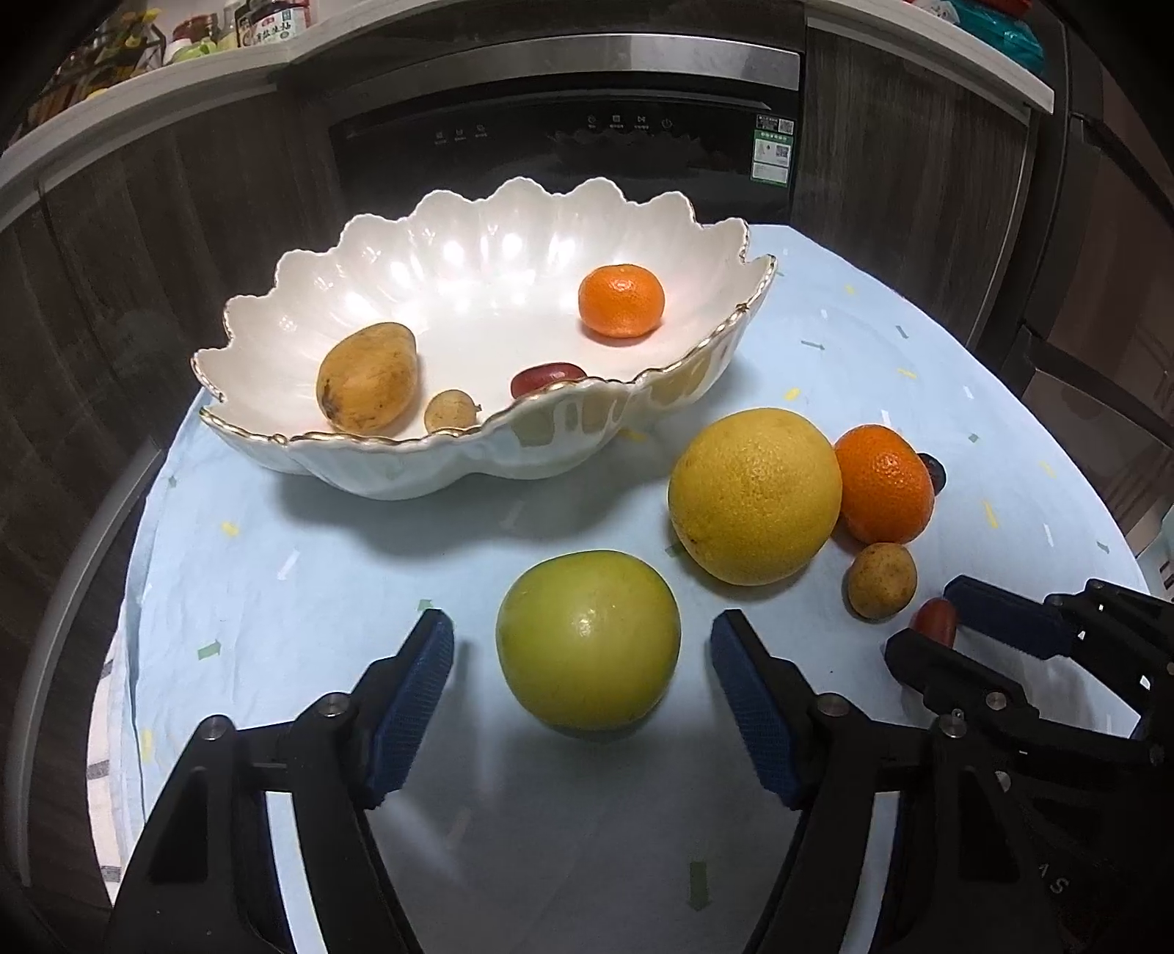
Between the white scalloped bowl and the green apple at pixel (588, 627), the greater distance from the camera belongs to the white scalloped bowl.
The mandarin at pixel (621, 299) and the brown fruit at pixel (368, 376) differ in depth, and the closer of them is the brown fruit.
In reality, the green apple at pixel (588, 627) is 43 millimeters wide.
